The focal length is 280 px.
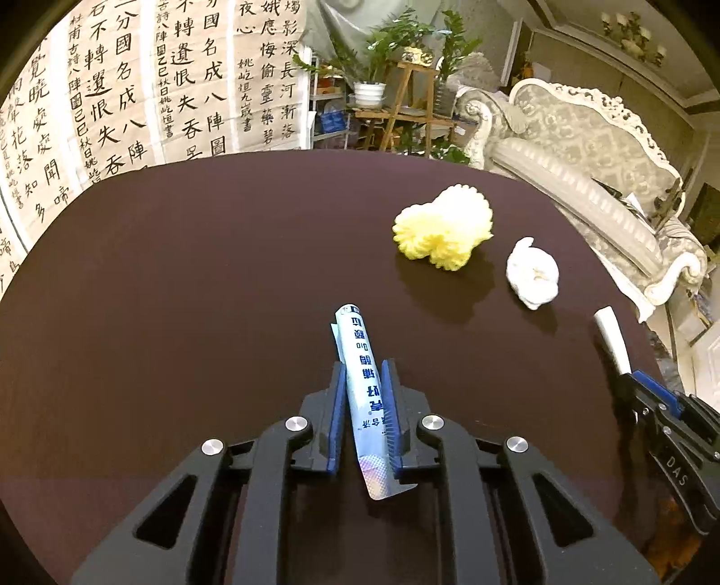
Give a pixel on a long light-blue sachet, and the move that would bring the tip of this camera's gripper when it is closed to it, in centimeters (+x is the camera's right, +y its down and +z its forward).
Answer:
(360, 360), offset (-0.1, -0.9, -0.9)

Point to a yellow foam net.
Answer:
(443,230)

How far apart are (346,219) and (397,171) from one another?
124mm

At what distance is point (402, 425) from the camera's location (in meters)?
0.080

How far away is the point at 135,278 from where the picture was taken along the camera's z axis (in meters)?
0.152

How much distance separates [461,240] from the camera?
161 mm

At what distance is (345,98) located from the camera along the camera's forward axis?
1185 mm

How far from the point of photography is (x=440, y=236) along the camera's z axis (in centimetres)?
16.3

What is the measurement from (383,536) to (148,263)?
23.0 centimetres

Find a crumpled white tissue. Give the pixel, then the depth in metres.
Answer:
(533, 272), 0.167 metres

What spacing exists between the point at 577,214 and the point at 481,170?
4.340 ft

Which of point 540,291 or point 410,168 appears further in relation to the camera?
point 410,168

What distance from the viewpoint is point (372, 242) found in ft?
0.652

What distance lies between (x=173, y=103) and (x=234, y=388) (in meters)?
0.983

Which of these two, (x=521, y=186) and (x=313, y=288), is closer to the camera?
(x=313, y=288)

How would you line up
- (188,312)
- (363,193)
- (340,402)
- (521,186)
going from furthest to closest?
(521,186) → (363,193) → (188,312) → (340,402)

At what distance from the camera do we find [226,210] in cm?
21.0

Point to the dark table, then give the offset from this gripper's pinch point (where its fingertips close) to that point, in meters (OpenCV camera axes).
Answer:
[180, 293], offset (-0.118, -0.042, 0.020)

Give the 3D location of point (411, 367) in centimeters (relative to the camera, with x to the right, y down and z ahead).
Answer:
(2.5, 3.3, 13.9)

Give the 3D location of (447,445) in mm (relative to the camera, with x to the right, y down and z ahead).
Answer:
(24, 40, 68)

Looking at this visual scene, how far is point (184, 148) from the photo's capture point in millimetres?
695
